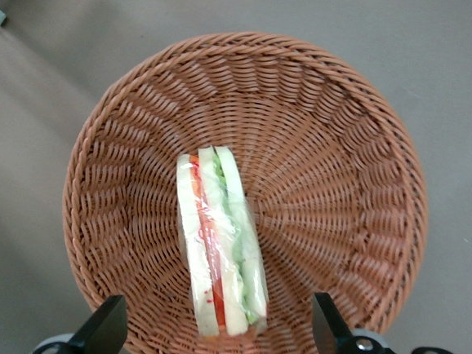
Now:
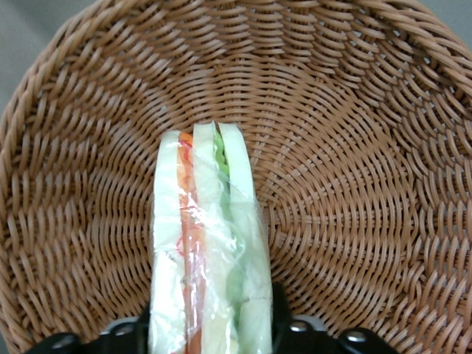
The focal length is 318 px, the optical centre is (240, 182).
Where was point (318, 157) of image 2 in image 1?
[288, 163]
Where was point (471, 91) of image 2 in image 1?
[379, 117]
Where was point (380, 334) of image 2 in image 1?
[341, 280]
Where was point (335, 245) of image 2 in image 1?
[305, 222]
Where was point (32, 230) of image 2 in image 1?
[95, 231]
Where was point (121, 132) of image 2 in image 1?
[147, 155]
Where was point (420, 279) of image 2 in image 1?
[365, 240]
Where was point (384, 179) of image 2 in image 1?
[335, 173]
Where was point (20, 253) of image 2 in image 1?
[90, 247]
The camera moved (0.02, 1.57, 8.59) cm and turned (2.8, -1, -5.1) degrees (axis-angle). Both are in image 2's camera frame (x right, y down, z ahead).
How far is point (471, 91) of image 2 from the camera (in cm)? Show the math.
Match in image 1: (379, 117)
Lens distortion: small
Without the rotation = (379, 117) rotated by (-2.8, 1, 5.1) degrees = (389, 145)
Shift in x = 389 - 471 = -82 px
Pixels from centre = 389 - 240 = 149 px
Depth = (focal length · move right - pixels from centre · move ahead) / shift = (318 · 0.02 - 149 · 8.59) / (-82) = (6.36 - 1279.91) / (-82) = -1273.55 / (-82) = 15.5 cm
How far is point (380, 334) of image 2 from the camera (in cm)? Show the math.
Match in image 1: (341, 280)
Lens distortion: small
Without the rotation = (341, 280) rotated by (-2.8, 1, 5.1) degrees = (339, 307)
Shift in x = 339 - 380 = -41 px
Pixels from centre = 339 - 240 = 99 px
Depth = (focal length · move right - pixels from centre · move ahead) / shift = (318 · 0.02 - 99 · 8.59) / (-41) = (6.36 - 850.41) / (-41) = -844.05 / (-41) = 20.6 cm
